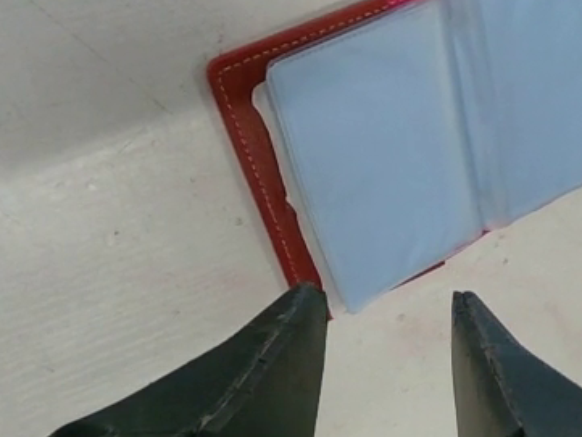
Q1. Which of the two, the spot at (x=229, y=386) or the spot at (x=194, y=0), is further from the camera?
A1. The spot at (x=194, y=0)

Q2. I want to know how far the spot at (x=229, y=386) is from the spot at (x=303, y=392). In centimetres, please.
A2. 3cm

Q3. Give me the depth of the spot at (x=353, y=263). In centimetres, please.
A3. 24cm

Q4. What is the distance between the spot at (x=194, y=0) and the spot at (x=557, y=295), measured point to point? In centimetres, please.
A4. 21cm

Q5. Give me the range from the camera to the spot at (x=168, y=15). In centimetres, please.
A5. 19cm

